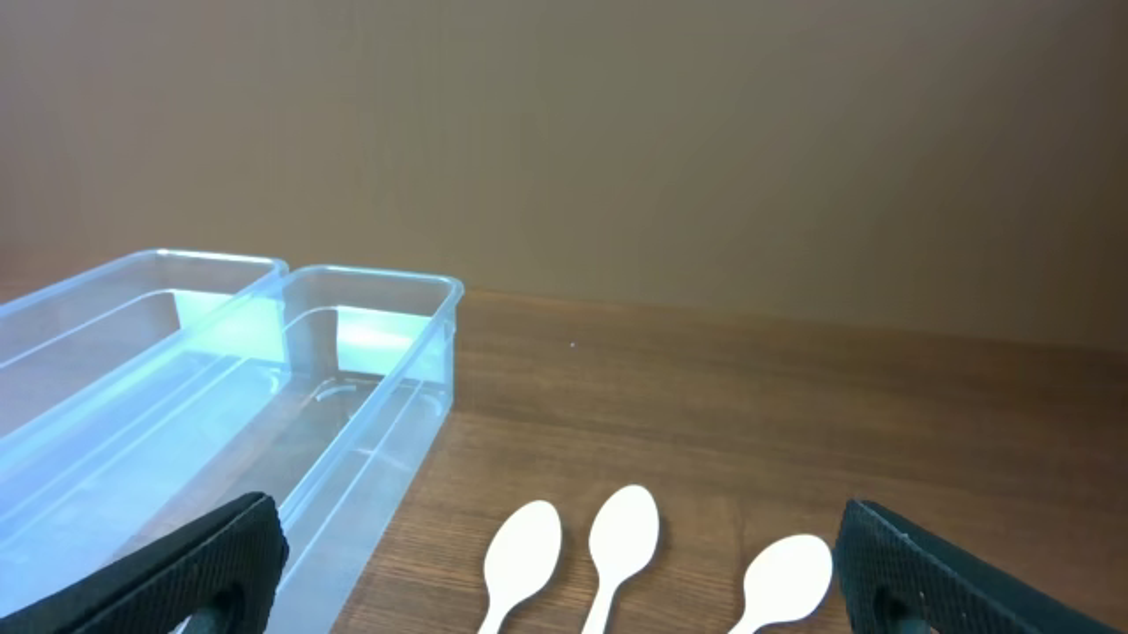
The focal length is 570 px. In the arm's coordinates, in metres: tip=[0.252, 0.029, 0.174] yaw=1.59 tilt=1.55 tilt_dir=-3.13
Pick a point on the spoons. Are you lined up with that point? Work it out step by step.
Spoons: pixel (621, 530)
Spot straight below the gripper: below the image
Gap right in the image ~ 0.044 m
Gap up in the image ~ 0.176 m
Image right, in the arm's axes = (cos(yaw), sin(yaw)) = (cos(1.59), sin(1.59)) = (-0.019, 1.000)
Image up, in the arm's axes = (-sin(yaw), cos(yaw)) = (-1.000, -0.019)
Move = gap right * image right + gap up * image up = 0.044 * (-0.019, 1.000) + 0.176 * (-1.000, -0.019) = (-0.177, 0.041) m
New position = tip + move = (0.252, 0.029) + (-0.177, 0.041) = (0.075, 0.070) m
Distance to move = sqrt((-0.177)**2 + 0.041**2) = 0.182 m
Lined up (within 0.02 m)? 0.182 >= 0.02, so no
